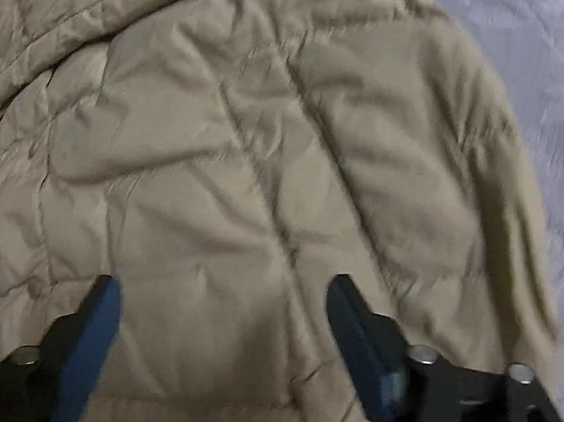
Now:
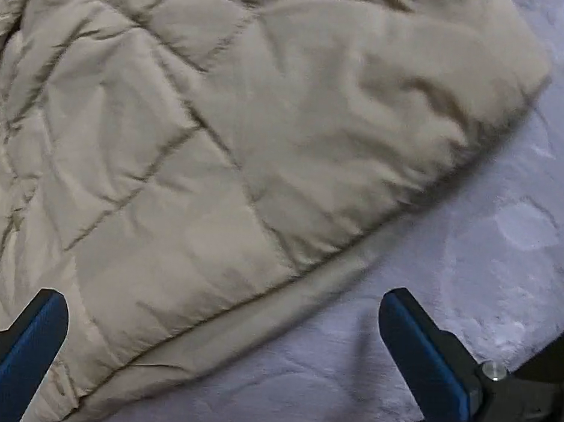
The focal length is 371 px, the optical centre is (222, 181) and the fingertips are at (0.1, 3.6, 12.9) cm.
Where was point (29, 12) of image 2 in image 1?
[129, 43]
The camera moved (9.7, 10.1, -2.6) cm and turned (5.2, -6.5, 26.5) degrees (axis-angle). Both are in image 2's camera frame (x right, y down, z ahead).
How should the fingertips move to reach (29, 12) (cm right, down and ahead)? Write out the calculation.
Match in image 1: (129, 43)
Lens distortion: too large to triangulate
Depth by eye ≈ 24.2 cm
Right of the camera ≈ -15.2 cm
Down from the camera ≈ -13.4 cm
Offset = (right, down, depth) - fingertips = (-15.2, -13.4, 24.2) - (0.1, 3.6, 12.9) = (-15.3, -17.0, 11.3) cm
Between the fingers? no
